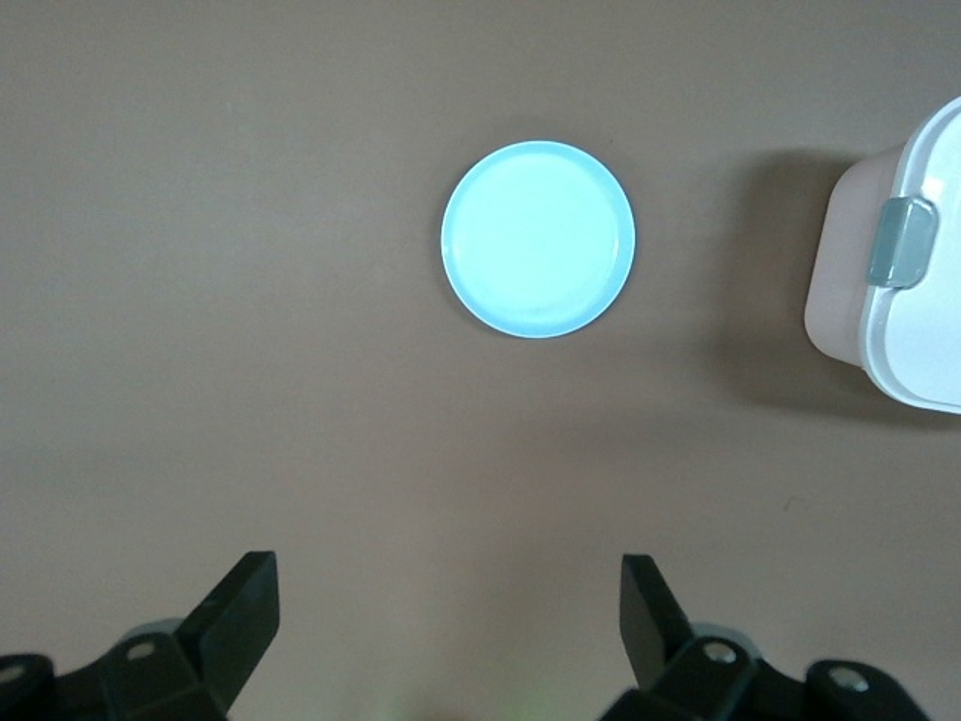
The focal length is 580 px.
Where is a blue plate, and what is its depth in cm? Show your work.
Pixel: (538, 221)
Endpoints: (538, 141), (538, 337)
Size in the image = 337 - 141 = 196 px
Actual size ≈ 18.6 cm
Depth = focal length × actual size / size in the image = 580 × 18.6 / 196 = 55.0 cm
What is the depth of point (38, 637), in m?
0.64
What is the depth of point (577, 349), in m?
0.59
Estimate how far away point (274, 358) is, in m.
0.59
